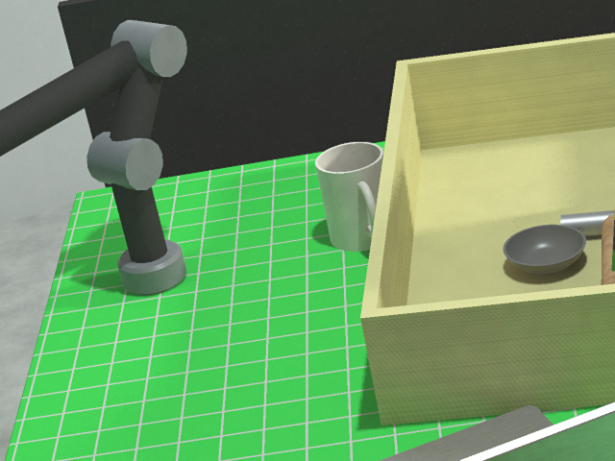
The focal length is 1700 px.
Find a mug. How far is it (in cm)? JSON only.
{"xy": [350, 192], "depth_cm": 188.3}
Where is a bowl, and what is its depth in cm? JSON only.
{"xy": [545, 248], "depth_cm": 183.0}
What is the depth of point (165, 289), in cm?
191.2
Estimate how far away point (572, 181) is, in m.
1.965
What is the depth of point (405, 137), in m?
1.955
